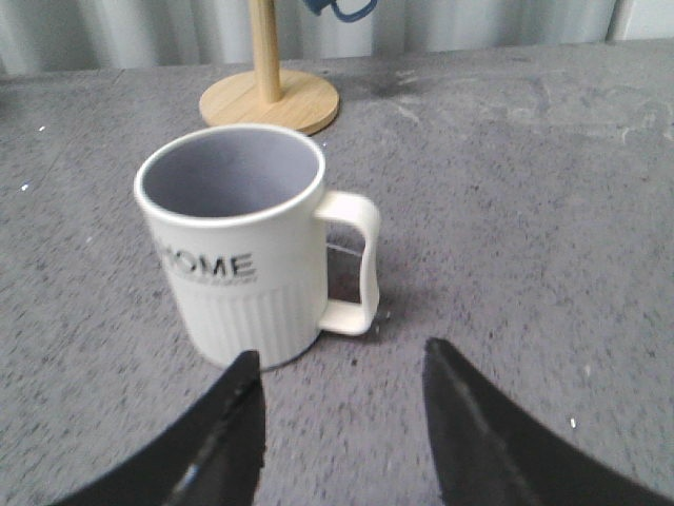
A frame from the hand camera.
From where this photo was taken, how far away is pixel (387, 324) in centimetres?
27.5
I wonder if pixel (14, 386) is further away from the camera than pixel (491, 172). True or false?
False
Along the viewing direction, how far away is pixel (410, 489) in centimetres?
20.7
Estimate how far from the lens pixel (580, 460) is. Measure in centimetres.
7.0
